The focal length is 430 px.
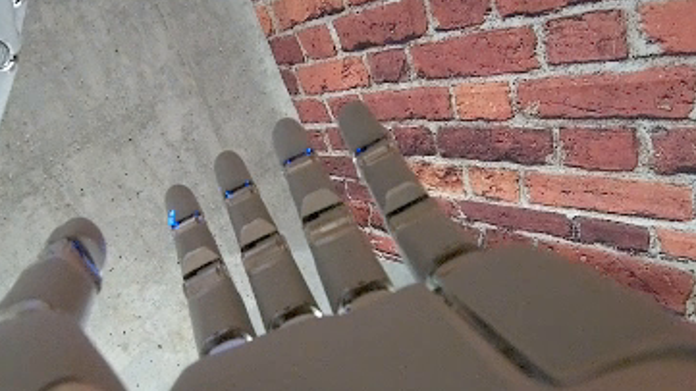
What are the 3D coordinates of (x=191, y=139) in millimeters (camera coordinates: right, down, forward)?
(-350, -116, 912)

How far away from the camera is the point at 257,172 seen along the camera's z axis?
1042 millimetres

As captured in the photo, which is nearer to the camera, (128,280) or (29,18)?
(29,18)

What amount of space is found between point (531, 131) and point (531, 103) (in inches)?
1.64

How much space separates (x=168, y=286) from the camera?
890 mm

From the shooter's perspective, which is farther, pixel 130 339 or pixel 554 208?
pixel 130 339

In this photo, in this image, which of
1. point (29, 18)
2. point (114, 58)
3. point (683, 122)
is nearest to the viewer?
point (683, 122)

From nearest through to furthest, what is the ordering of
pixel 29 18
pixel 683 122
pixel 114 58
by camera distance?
pixel 683 122 → pixel 29 18 → pixel 114 58

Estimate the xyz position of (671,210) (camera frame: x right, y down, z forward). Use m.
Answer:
(0.383, 0.021, 0.632)

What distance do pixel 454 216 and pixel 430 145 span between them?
145 millimetres

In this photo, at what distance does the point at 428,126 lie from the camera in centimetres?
79.6

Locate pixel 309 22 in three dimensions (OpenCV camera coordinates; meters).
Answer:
(-0.082, -0.305, 0.845)

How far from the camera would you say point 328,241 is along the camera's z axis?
0.12 m

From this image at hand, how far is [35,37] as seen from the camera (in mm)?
686

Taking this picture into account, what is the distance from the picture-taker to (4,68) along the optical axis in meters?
0.18

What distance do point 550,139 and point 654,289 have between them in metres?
0.25

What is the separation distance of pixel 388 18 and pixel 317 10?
156 millimetres

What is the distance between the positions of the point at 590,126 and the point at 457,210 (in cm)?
27.9

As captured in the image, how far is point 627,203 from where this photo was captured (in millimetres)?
659

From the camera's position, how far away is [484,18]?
2.076ft

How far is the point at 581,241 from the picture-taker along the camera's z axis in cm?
74.3

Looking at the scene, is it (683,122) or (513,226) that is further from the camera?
(513,226)

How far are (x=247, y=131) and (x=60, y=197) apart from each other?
0.44m
